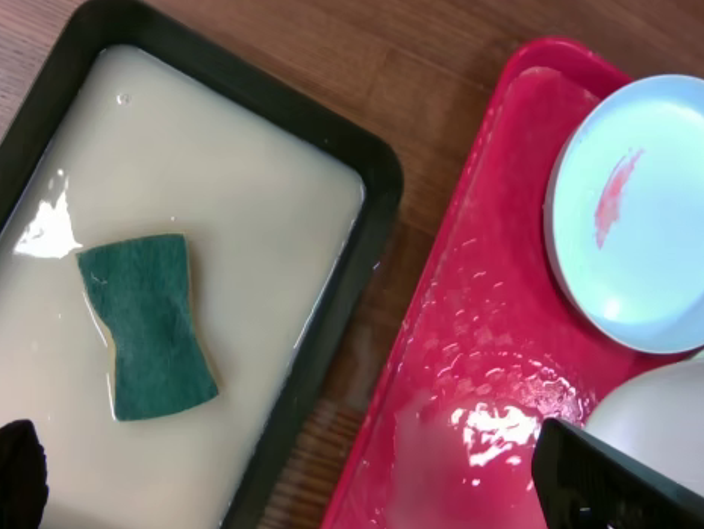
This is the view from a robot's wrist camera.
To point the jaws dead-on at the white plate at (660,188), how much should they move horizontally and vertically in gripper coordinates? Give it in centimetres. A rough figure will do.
The sideways and vertical offset from the gripper's axis to the white plate at (660,188) is 27 cm to the right and 3 cm down.
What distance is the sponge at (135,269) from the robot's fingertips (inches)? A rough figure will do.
The sponge at (135,269) lies roughly 7 in from the fingertips.
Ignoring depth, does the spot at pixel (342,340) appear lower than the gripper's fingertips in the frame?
No.
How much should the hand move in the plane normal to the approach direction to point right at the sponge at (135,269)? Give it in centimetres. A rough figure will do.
The alignment correction needed for the sponge at (135,269) in the gripper's own frame is 8 cm to the left and 4 cm down.
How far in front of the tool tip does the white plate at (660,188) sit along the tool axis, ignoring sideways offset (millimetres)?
Measured along the approach axis, the fingertips are short of the white plate at (660,188) by 274 mm.
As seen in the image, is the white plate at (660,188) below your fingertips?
No.
